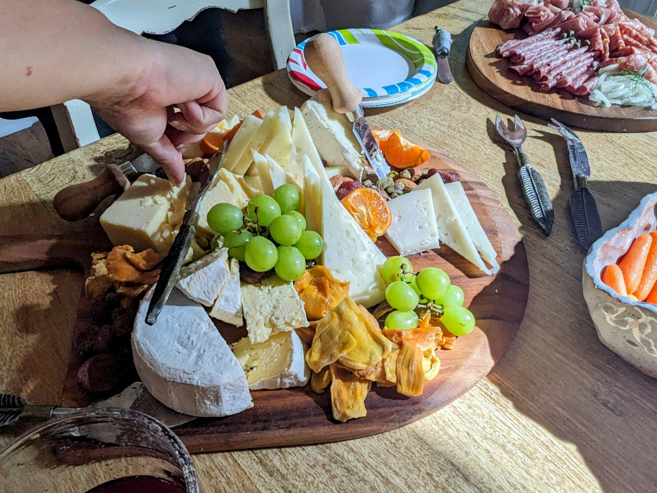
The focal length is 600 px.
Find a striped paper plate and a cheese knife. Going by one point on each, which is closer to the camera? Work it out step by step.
Striped paper plate: at (374, 66), depth ≈ 70.3 cm
Cheese knife: at (8, 410), depth ≈ 36.1 cm
Compare the depths: 36.1 < 70.3
Closer: cheese knife
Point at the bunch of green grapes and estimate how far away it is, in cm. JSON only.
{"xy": [267, 233], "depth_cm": 44.1}
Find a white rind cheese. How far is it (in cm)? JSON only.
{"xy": [188, 361], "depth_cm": 36.1}
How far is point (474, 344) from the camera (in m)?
0.429
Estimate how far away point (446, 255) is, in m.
0.497
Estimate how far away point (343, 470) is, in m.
0.372
